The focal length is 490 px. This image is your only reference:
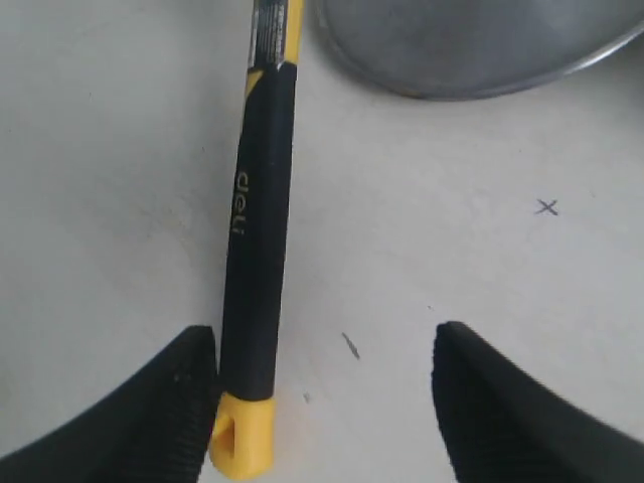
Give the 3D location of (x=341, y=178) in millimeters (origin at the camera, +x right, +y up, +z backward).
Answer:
(11, 24, -268)

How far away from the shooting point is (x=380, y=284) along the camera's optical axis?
0.238 metres

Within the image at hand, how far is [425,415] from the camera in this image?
0.688 ft

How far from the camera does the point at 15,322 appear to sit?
370mm

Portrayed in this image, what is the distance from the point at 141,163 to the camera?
1.169ft

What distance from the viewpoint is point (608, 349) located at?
18.6 cm

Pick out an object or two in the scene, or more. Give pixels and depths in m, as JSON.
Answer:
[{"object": "small pencilled cross", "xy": [545, 208], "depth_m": 0.212}, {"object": "handle", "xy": [257, 222], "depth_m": 0.211}]

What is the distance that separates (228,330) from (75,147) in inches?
10.41

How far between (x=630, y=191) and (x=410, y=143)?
0.099 metres

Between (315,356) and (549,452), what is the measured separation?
183mm

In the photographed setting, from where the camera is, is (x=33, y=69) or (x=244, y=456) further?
(x=33, y=69)

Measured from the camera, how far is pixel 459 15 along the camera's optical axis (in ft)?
0.847

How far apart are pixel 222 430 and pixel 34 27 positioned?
1.567ft

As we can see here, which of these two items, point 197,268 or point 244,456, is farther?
point 197,268

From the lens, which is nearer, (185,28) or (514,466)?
(514,466)

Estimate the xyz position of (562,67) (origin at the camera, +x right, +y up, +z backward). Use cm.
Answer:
(10.4, 6.7, -21.5)

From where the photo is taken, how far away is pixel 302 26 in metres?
0.319

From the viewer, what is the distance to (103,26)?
44.1cm
